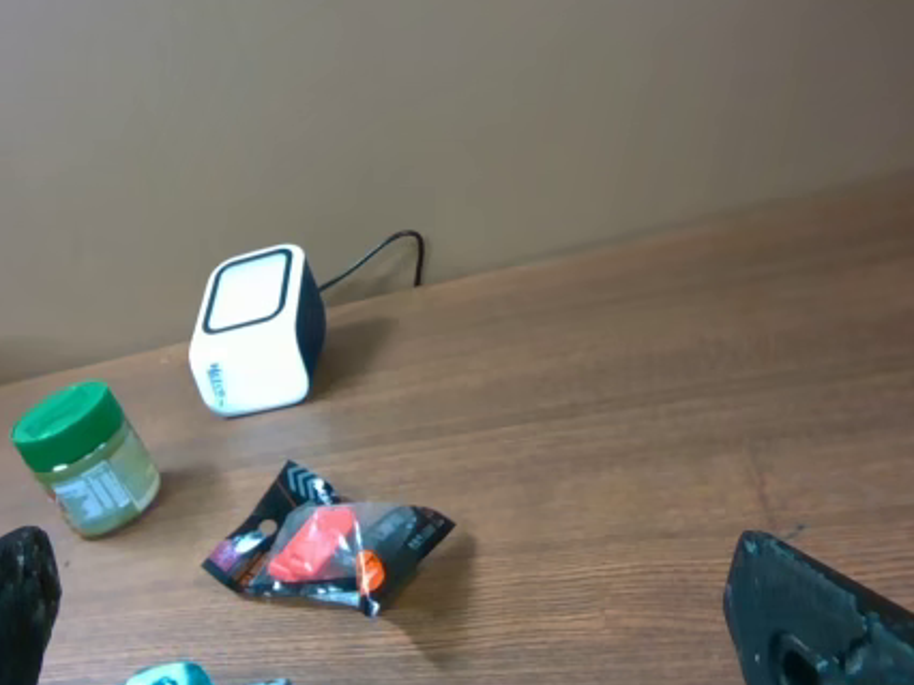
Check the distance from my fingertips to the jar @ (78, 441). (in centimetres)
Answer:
Close to 38.6 centimetres.
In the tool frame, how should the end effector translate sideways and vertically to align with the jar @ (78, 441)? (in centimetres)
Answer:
It's 19.5 centimetres to the left and 18.0 centimetres down.
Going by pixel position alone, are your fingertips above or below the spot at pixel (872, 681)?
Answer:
The fingertips appear above the spot at pixel (872, 681) in the picture.
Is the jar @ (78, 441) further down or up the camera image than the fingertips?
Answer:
The jar @ (78, 441) is further up in the camera image.
